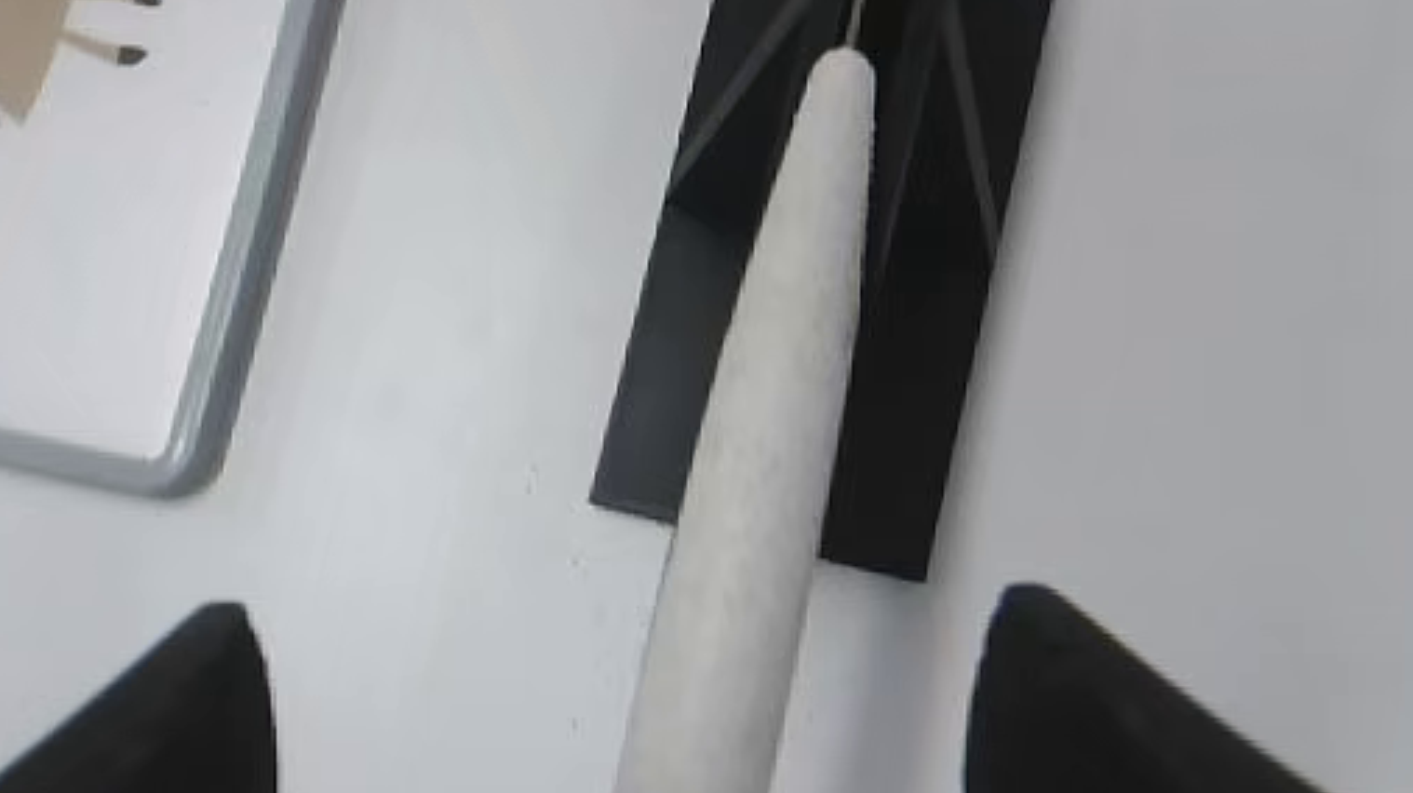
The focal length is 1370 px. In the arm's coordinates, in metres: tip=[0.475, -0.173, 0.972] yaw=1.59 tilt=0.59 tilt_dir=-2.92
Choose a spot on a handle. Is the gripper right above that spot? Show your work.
Handle: pixel (699, 758)
Where the gripper would land: (667, 685)
Error right in the picture ≈ 0.004 m
Error up in the picture ≈ -0.009 m
Picture right, in the arm's axes = (cos(yaw), sin(yaw)) = (cos(1.59), sin(1.59)) = (-0.019, 1.000)
Picture up, in the arm's axes = (-sin(yaw), cos(yaw)) = (-1.000, -0.019)
Move = error right · picture right + error up · picture up = 0.004 · (-0.019, 1.000) + (-0.009) · (-1.000, -0.019) = (0.009, 0.004) m
Goal = tip + move = (0.475, -0.173) + (0.009, 0.004) = (0.484, -0.169) m
Length of the move = √(0.009² + 0.004²) = 0.010 m
Lined up (within 0.02 m)? 0.010 < 0.02, so yes
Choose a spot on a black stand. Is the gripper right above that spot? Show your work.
Black stand: pixel (928, 275)
Where the gripper would land: (667, 685)
Error right in the picture ≈ 0.049 m
Error up in the picture ≈ 0.085 m
Picture right, in the arm's axes = (cos(yaw), sin(yaw)) = (cos(1.59), sin(1.59)) = (-0.019, 1.000)
Picture up, in the arm's axes = (-sin(yaw), cos(yaw)) = (-1.000, -0.019)
Move = error right · picture right + error up · picture up = 0.049 · (-0.019, 1.000) + 0.085 · (-1.000, -0.019) = (-0.086, 0.047) m
Goal = tip + move = (0.475, -0.173) + (-0.086, 0.047) = (0.389, -0.126) m
Length of the move = √((-0.086)² + 0.047²) = 0.098 m
Lined up (within 0.02 m)? 0.098 ≥ 0.02, so no
